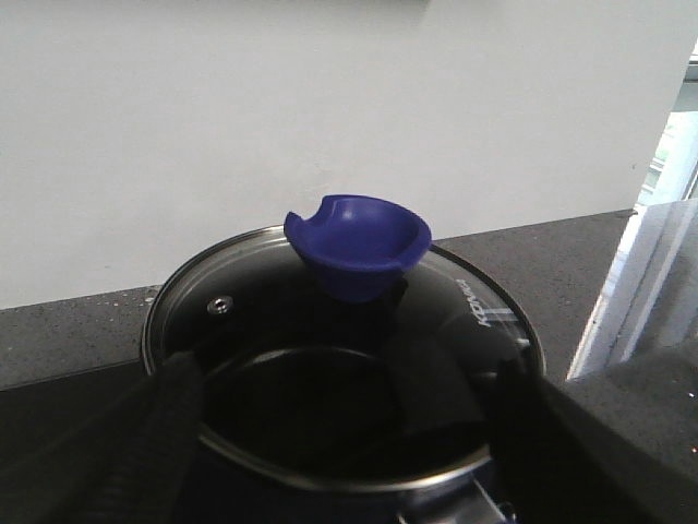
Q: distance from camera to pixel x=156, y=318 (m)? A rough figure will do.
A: about 0.22 m
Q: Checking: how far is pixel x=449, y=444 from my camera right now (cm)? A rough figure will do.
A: about 18 cm
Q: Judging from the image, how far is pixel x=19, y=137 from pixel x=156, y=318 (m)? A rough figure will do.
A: about 0.24 m
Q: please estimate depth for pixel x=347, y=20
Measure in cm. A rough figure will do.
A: about 44 cm
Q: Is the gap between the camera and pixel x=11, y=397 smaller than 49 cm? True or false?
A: true
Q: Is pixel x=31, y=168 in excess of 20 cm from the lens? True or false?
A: true
